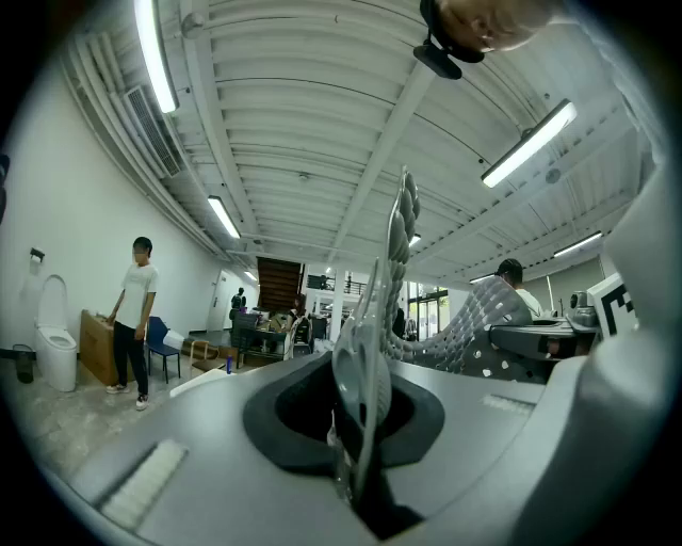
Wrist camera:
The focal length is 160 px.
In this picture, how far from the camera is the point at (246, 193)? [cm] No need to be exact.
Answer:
206 cm
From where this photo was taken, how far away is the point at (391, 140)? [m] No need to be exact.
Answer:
1.14 m
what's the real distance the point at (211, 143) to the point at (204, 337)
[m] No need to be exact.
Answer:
4.34 m
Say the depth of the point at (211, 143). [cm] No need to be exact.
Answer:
109 cm
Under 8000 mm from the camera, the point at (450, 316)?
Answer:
Yes
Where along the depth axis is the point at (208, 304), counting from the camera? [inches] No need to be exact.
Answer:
148 in
